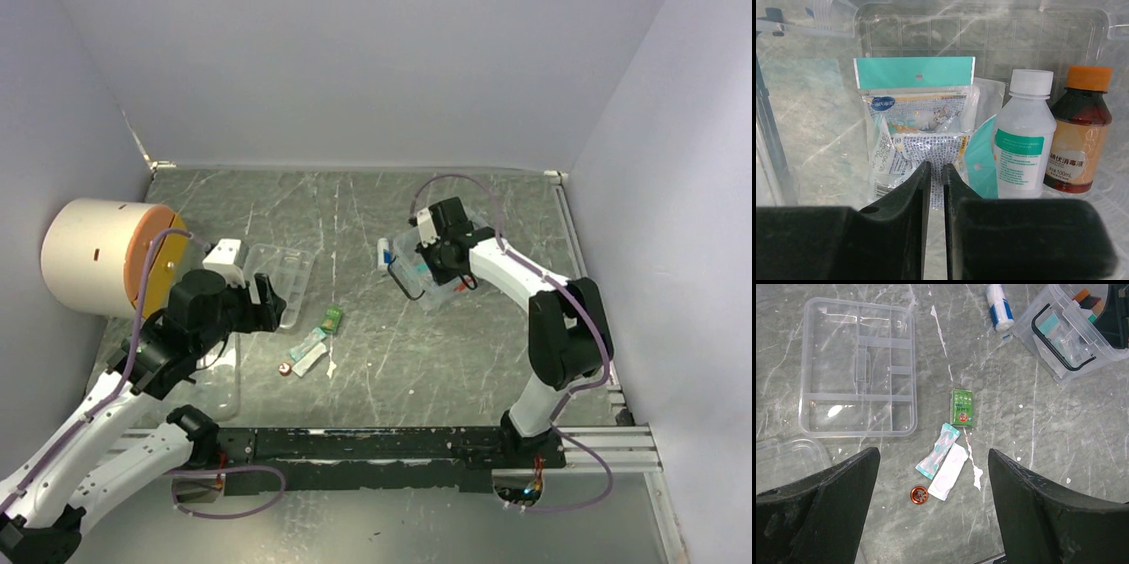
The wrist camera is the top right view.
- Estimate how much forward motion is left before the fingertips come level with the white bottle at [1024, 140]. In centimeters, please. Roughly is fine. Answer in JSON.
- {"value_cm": 2}
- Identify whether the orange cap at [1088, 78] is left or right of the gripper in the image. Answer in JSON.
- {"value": "right"}
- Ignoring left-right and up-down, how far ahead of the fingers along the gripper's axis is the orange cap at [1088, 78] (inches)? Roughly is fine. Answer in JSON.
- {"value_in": 2}
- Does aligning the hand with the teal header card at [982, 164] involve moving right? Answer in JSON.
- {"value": true}
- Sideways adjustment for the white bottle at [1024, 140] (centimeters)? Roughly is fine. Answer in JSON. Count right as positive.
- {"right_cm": 6}
